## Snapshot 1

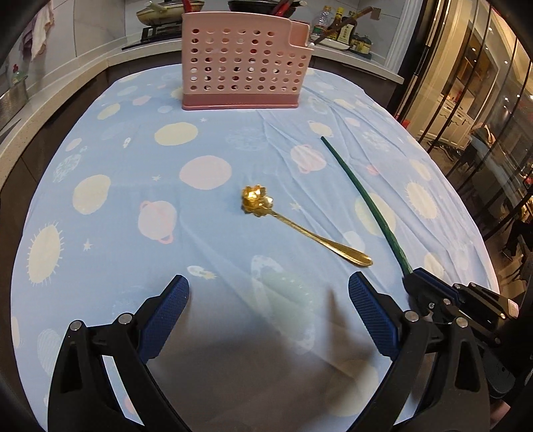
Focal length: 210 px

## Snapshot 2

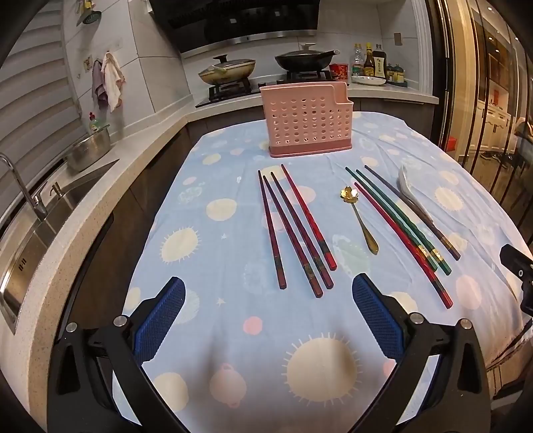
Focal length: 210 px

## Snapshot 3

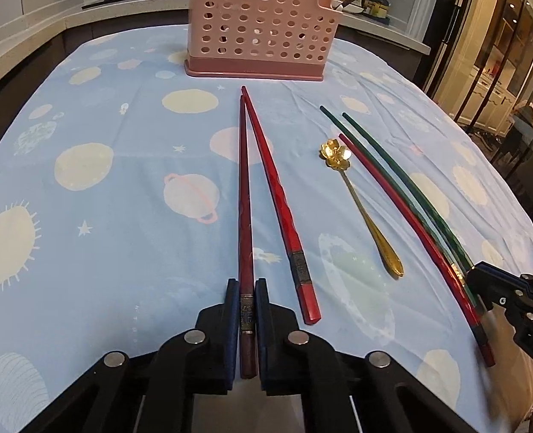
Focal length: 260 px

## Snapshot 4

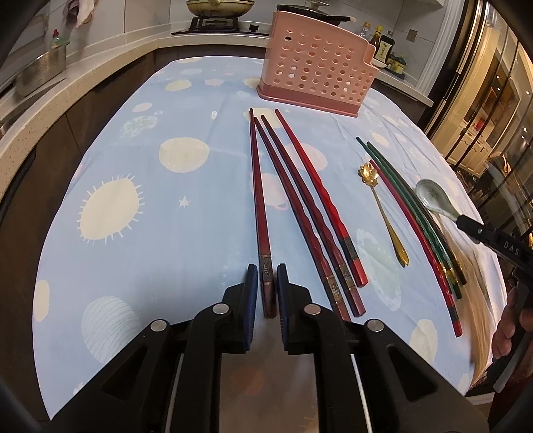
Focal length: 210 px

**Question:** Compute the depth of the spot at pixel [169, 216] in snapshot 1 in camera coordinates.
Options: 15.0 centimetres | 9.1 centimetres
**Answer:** 15.0 centimetres

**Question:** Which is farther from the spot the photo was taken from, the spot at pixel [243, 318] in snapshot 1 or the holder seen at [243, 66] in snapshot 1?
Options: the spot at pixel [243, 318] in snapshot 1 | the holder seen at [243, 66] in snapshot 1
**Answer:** the holder seen at [243, 66] in snapshot 1

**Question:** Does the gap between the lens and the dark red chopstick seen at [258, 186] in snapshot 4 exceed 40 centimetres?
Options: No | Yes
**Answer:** No

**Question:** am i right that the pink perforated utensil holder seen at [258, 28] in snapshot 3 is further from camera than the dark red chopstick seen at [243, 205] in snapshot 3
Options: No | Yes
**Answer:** Yes

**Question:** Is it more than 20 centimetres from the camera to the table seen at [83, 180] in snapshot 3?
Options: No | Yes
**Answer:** No

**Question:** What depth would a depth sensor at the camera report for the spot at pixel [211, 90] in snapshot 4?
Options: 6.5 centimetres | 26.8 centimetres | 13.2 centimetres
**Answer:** 26.8 centimetres

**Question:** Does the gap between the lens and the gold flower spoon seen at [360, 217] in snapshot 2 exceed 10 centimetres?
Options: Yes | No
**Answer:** Yes

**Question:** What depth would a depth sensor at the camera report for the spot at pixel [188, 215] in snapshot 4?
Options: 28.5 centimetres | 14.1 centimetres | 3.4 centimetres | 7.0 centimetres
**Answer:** 14.1 centimetres

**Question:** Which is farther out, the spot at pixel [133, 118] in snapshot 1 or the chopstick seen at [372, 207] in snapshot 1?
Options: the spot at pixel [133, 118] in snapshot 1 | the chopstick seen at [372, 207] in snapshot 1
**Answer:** the spot at pixel [133, 118] in snapshot 1

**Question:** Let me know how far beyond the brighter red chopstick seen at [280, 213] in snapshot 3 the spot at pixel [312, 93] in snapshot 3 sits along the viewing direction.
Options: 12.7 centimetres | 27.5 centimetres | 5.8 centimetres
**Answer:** 12.7 centimetres

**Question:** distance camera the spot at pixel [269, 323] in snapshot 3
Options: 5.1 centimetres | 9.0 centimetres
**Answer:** 9.0 centimetres

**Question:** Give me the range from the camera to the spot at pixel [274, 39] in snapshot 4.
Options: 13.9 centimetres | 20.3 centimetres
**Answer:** 20.3 centimetres

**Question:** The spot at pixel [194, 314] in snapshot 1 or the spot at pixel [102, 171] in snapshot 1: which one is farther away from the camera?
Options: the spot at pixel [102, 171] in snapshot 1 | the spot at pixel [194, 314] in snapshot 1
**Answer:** the spot at pixel [102, 171] in snapshot 1

